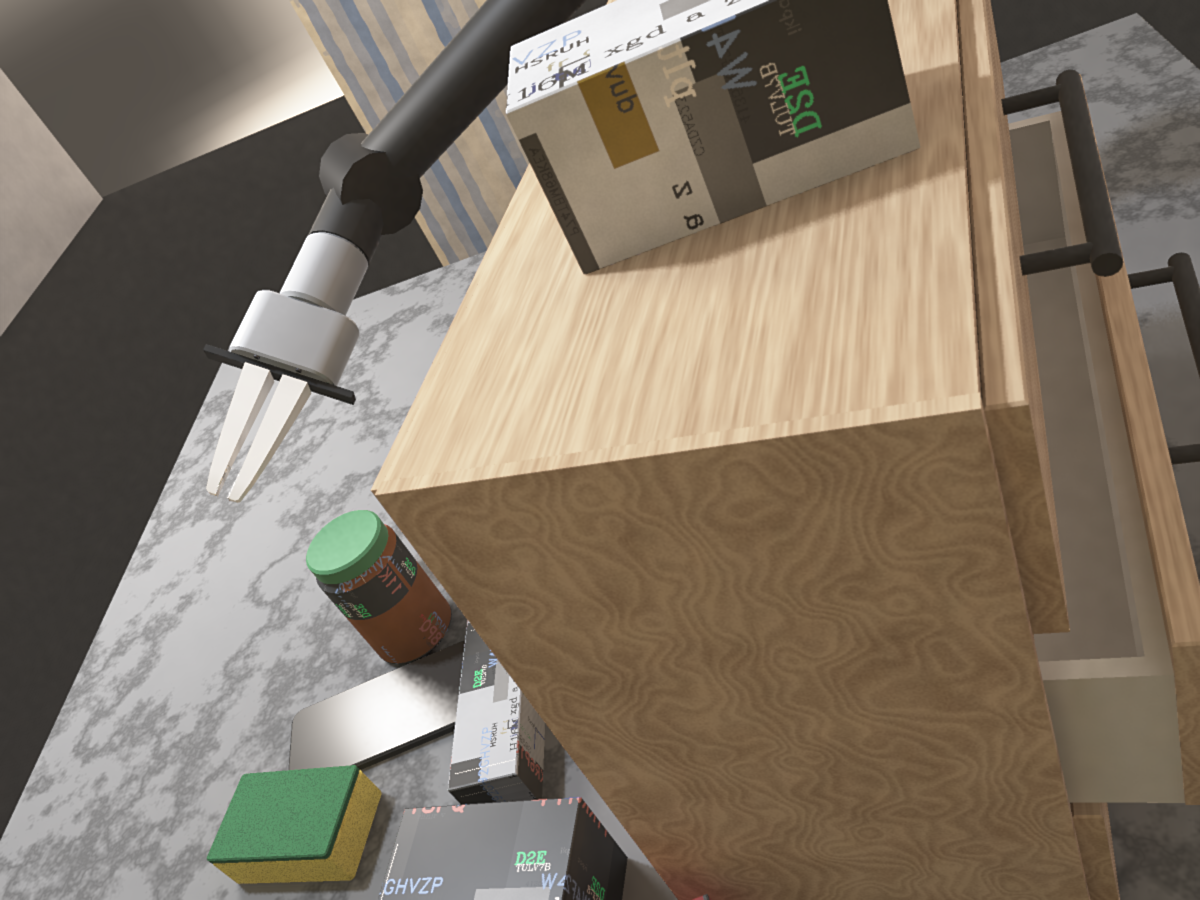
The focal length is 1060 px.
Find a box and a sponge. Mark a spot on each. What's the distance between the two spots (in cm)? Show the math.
Box: pixel (702, 112), depth ≈ 37.8 cm
Sponge: pixel (296, 826), depth ≈ 70.0 cm
Gap in the image plane ≈ 44.0 cm
Depth gap = 70.0 − 37.8 = 32.2 cm
Straight-line distance = √(gap in the image plane² + depth gap²) = √(44.0² + 32.2²) = 54.5 cm
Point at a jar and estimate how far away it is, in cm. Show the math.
Position in the image: (379, 586)
Edge pixels: (327, 525), (433, 647)
Size in pixels = √((433 − 327)² + (647 − 525)²) = 162 px
Real size ≈ 12.4 cm
Depth = focal length × real size ÷ size in pixels = 1060 × 12.4 ÷ 162 = 81.1 cm
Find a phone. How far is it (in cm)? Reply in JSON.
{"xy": [380, 715], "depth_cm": 78.4}
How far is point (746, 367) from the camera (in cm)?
33.7
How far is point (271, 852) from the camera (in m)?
0.692
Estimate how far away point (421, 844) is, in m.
0.605
